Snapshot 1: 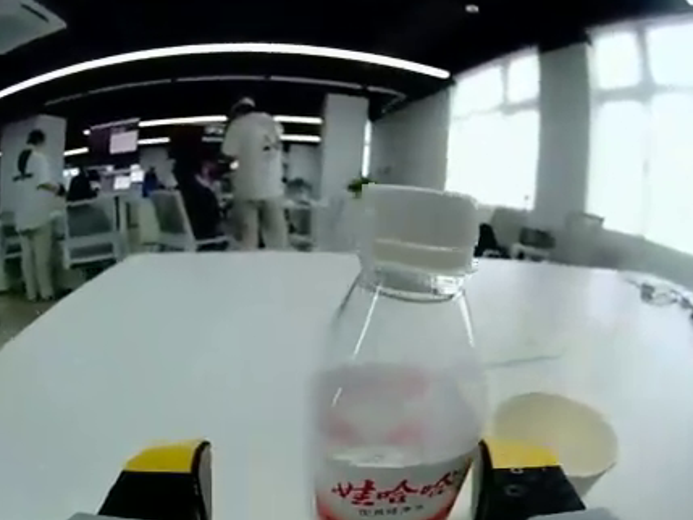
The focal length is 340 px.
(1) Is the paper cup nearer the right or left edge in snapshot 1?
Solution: right
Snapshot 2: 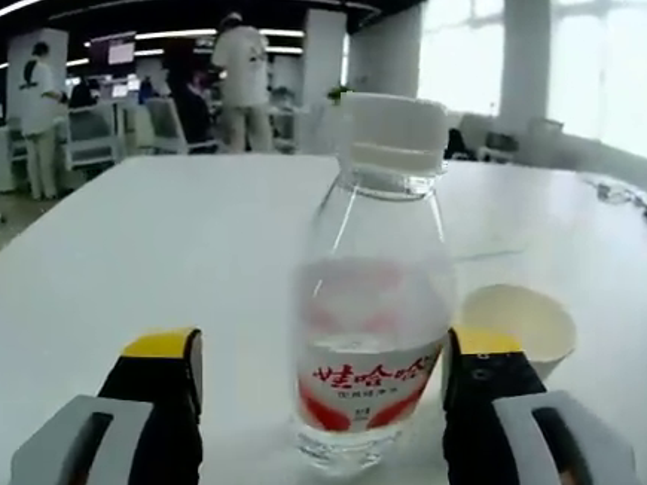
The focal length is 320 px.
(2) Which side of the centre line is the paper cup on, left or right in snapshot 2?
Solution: right
